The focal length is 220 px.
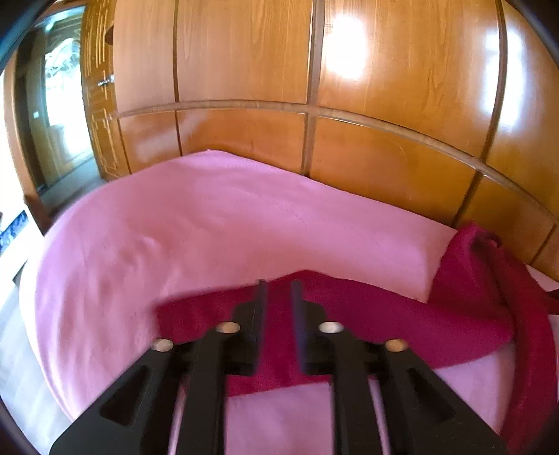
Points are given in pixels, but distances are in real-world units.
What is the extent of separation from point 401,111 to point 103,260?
0.564 metres

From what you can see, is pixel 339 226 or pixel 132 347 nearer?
pixel 132 347

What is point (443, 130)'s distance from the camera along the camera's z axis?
0.963ft

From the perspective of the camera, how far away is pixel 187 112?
50.9cm

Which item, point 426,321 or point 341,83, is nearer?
point 426,321

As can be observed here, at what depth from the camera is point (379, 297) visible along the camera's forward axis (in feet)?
0.678

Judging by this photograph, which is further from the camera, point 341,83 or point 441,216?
point 441,216

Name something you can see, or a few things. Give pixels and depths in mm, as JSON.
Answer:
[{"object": "plain light pink sheet", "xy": [182, 224], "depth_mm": 307}, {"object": "deep crimson garment", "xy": [384, 315], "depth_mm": 190}]

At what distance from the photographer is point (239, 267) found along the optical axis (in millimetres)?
259

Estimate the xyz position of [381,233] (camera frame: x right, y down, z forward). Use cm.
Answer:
(16.7, -0.1, 32.7)

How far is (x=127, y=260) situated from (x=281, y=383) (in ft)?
0.819

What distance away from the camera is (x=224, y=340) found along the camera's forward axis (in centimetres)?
6.8

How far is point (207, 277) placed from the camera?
245 millimetres

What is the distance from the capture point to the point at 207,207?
13.57 inches

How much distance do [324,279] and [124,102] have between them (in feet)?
3.074

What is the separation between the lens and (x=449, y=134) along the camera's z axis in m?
0.291

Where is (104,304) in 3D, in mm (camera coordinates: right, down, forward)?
(-220, 87, 195)

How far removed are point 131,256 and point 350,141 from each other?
0.448m
